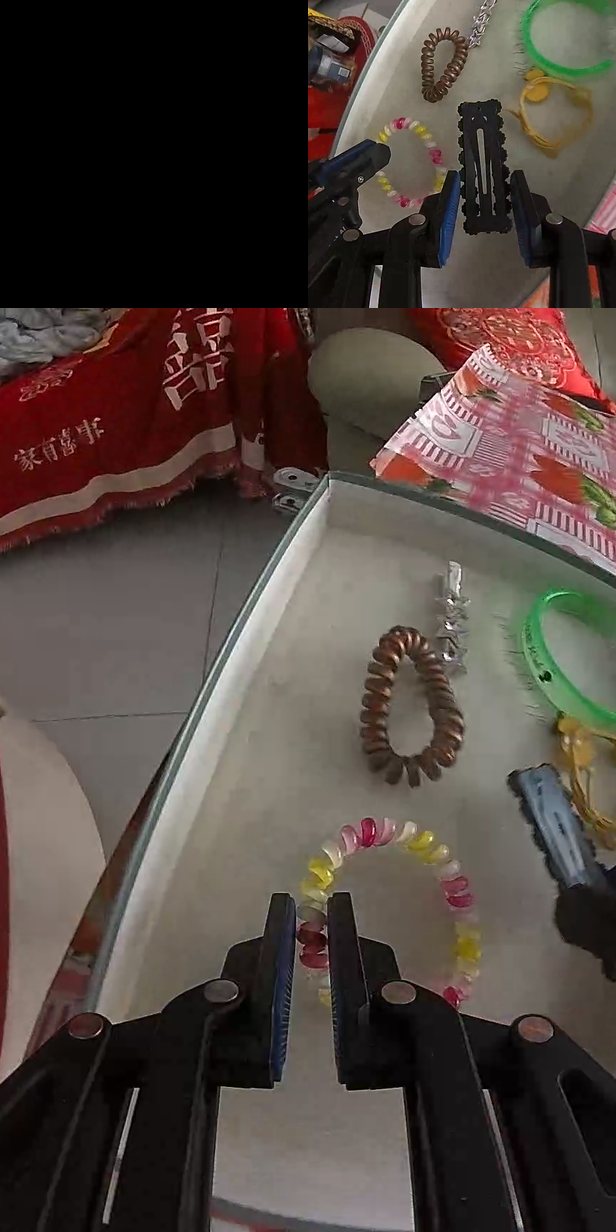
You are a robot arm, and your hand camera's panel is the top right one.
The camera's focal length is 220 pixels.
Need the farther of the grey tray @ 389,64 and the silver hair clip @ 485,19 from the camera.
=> grey tray
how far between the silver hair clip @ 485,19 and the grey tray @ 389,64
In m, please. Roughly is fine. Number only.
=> 0.10
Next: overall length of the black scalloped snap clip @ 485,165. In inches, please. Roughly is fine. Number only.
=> 3
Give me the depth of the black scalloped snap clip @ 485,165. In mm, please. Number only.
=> 127
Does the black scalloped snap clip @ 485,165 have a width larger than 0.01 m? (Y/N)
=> Y.
